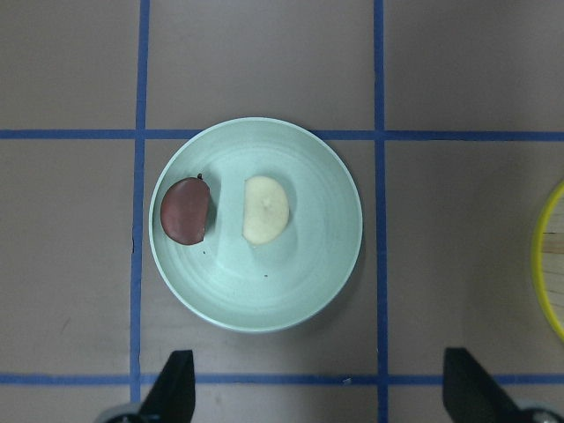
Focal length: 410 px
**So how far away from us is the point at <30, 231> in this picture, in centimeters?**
Somewhere near 41.0 centimeters.

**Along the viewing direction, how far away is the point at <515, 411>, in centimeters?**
It's about 11.3 centimeters away.

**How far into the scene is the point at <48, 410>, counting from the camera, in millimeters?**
400 millimeters, roughly.

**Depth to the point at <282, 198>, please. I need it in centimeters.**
Somewhere near 37.6 centimeters.

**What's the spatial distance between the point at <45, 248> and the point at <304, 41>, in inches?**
It's about 13.2 inches.

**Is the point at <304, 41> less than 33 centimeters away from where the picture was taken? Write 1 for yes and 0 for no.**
0

